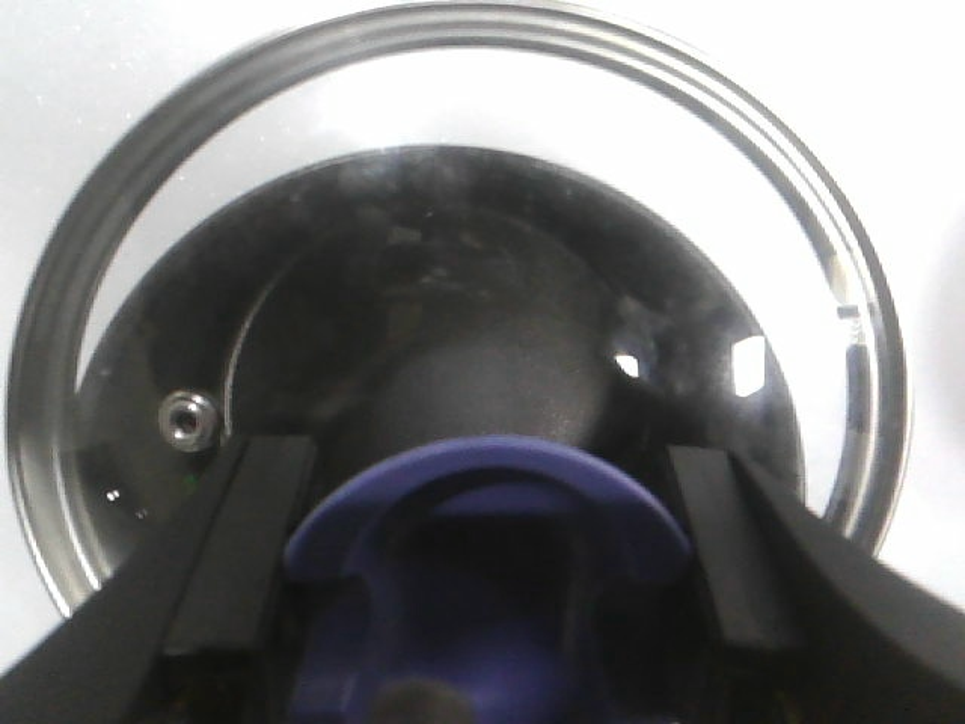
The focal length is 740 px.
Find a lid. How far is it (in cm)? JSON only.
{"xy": [410, 227], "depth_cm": 22.5}
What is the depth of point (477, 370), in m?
0.228
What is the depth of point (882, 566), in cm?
7.9
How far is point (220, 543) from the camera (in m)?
0.087
